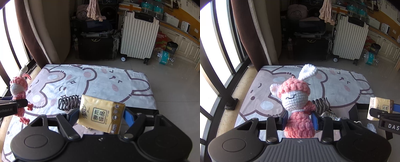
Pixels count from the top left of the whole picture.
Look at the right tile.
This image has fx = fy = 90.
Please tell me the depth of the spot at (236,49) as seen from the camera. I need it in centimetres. approximately 45.9 centimeters
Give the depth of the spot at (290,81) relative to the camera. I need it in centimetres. approximately 13.9 centimeters
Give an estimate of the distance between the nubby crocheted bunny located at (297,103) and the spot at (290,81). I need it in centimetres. approximately 3.5 centimeters
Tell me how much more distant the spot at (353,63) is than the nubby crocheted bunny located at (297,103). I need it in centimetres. approximately 80.8 centimeters
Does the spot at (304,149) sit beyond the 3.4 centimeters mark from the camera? yes
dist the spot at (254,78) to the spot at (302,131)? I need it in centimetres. approximately 59.9 centimeters
